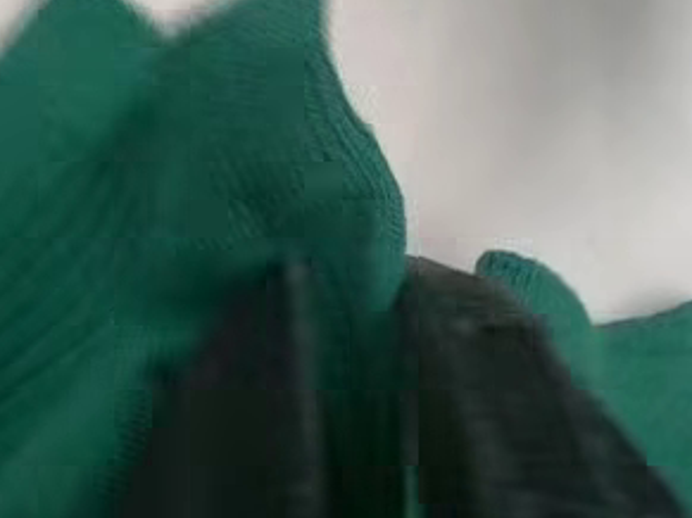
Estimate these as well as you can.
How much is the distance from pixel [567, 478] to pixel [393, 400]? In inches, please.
roughly 0.9 inches
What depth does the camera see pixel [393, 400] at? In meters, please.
roughly 0.085 meters
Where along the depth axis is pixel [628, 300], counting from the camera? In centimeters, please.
roughly 18.2 centimeters
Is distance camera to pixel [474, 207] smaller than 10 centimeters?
nope
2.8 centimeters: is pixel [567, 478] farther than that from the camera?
yep
